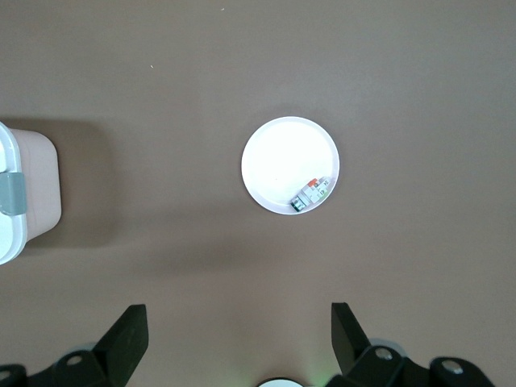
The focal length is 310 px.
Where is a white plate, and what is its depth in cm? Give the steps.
Pixel: (291, 151)
Edge pixels: (242, 165), (339, 165)
Apparent size = 339 - 242 = 97 px
Real size ≈ 18.4 cm
Depth = focal length · real size / apparent size = 310 · 18.4 / 97 = 58.8 cm
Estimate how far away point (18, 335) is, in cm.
67.5
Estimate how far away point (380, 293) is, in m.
0.644
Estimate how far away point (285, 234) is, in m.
0.628
